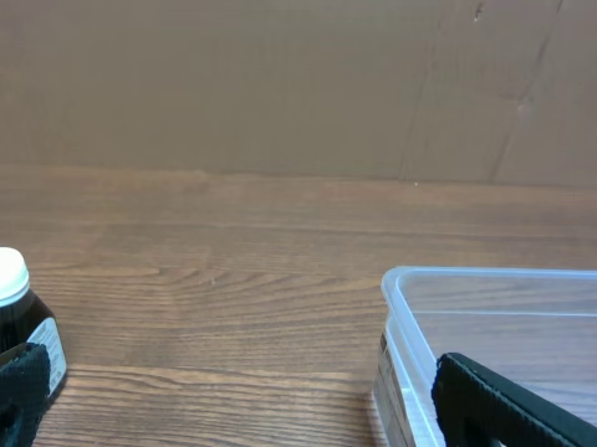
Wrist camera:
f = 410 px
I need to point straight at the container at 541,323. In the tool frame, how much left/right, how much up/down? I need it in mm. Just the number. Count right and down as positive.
(218, 119)
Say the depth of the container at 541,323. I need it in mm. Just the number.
289
